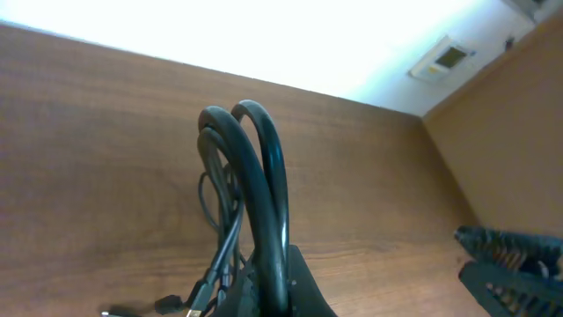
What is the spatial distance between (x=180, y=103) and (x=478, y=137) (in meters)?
0.824

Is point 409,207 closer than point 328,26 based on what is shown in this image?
No

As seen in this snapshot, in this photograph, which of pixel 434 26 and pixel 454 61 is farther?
pixel 454 61

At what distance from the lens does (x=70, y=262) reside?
1.079 feet

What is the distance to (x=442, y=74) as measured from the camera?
796 mm

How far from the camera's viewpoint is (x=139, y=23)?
1.636ft

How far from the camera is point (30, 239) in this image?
1.059 feet

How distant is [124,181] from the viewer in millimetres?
406

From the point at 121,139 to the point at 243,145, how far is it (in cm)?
43.5

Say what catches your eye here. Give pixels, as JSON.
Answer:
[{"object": "cables", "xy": [259, 167]}]

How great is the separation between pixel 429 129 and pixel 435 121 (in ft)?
0.098

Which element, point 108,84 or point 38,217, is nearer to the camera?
point 38,217

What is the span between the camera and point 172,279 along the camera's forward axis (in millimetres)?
369

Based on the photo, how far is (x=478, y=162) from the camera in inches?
32.57

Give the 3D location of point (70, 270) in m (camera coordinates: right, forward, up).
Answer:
(-0.243, 0.325, -0.128)

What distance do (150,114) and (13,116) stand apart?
175 mm

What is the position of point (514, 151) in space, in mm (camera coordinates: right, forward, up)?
(621, 756, 19)

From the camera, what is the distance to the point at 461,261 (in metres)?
0.669
